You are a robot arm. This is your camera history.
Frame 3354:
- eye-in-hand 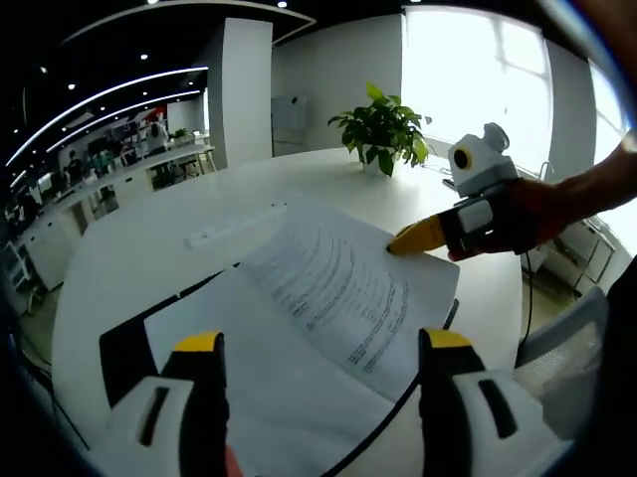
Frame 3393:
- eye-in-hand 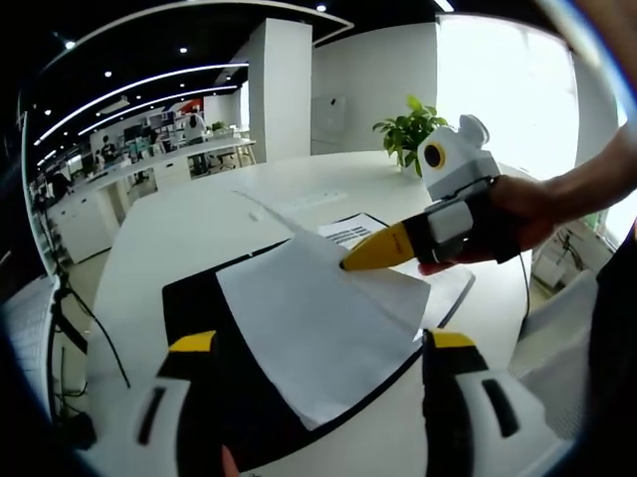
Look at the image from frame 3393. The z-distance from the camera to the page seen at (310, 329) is 0.25m.
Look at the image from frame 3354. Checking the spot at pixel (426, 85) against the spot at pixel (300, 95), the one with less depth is the spot at pixel (426, 85).
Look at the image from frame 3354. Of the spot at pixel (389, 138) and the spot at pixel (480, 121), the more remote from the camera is the spot at pixel (480, 121).
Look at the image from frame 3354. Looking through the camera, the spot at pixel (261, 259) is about 0.33m away.
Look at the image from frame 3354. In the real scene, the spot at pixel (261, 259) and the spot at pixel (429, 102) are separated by 2.42m, point to point.
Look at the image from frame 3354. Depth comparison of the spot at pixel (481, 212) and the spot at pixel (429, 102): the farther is the spot at pixel (429, 102).
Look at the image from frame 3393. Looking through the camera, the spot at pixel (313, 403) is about 0.17m away.
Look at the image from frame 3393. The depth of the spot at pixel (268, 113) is 2.32m.
